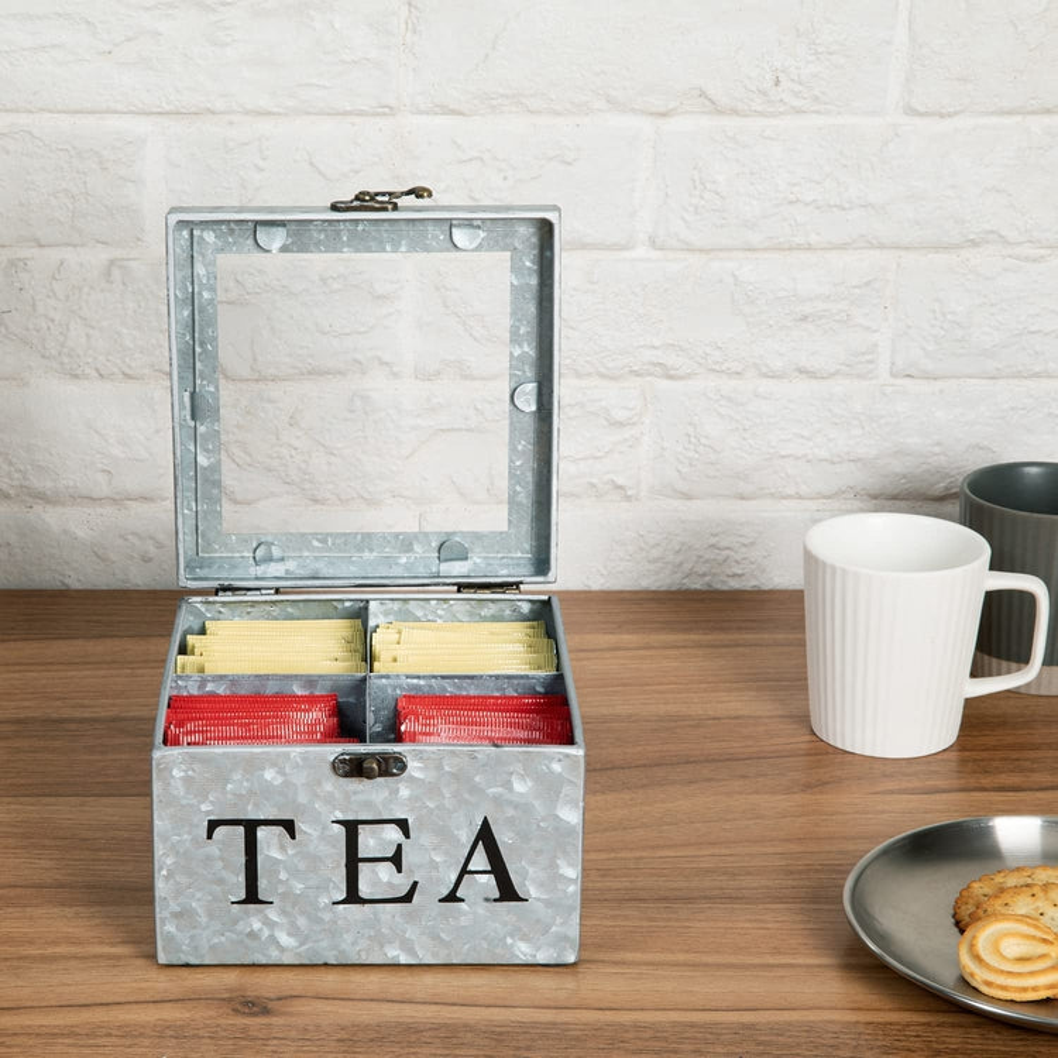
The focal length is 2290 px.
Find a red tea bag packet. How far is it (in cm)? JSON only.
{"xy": [251, 720], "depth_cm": 88.0}
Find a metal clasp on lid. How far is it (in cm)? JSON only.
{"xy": [378, 201], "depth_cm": 96.4}
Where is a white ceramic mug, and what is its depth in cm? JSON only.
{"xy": [900, 629], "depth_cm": 96.5}
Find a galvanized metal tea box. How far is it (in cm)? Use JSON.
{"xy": [373, 532], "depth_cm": 99.1}
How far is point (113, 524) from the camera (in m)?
1.15
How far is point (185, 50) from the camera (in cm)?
107.8
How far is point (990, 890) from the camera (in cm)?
87.0
